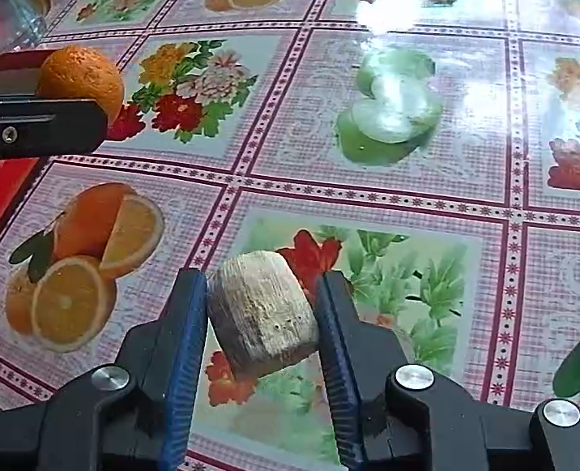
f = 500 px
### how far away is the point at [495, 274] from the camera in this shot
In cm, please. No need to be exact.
Roughly 18 centimetres.

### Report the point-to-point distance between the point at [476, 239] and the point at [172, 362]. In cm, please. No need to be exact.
Roughly 14 centimetres.

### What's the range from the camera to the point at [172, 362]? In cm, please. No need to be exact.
Roughly 9 centimetres.

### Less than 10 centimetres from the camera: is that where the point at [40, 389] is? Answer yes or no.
No.

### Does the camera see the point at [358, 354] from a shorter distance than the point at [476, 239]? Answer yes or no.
Yes.

